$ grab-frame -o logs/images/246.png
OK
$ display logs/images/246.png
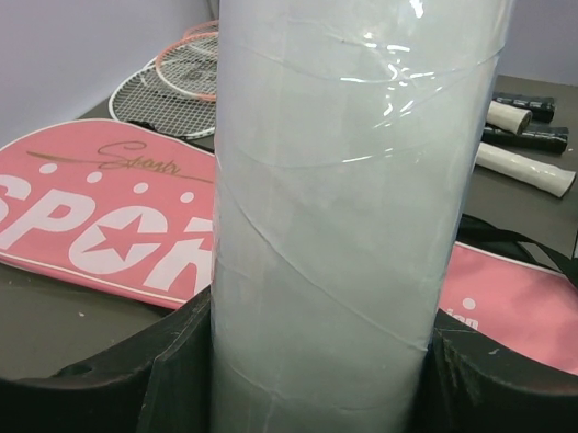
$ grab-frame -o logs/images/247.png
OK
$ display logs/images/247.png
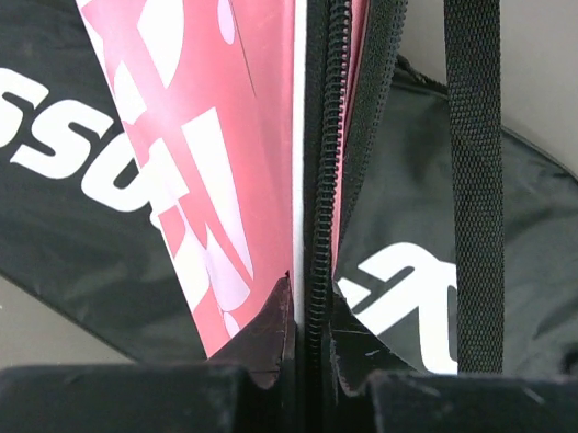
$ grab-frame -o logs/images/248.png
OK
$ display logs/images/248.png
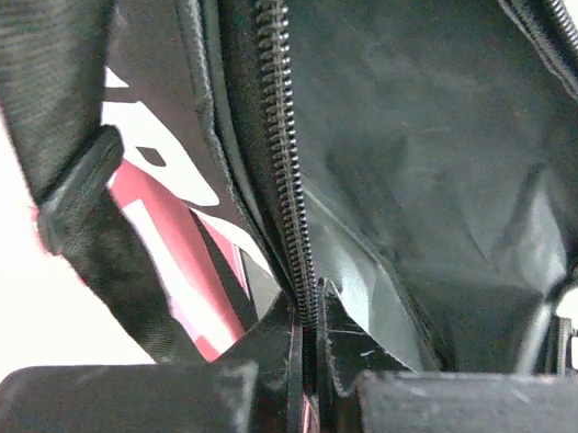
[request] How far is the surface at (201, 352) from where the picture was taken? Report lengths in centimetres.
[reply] 25.5 centimetres
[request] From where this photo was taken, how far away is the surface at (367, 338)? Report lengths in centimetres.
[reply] 9.3 centimetres
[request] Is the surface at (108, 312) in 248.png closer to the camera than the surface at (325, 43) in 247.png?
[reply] no
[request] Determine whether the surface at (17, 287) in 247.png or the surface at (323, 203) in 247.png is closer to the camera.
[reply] the surface at (323, 203) in 247.png
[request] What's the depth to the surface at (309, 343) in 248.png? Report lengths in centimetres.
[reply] 9.5 centimetres
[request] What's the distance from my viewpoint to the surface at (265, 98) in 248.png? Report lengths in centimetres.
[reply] 8.3 centimetres
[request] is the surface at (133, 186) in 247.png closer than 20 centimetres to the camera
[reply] no
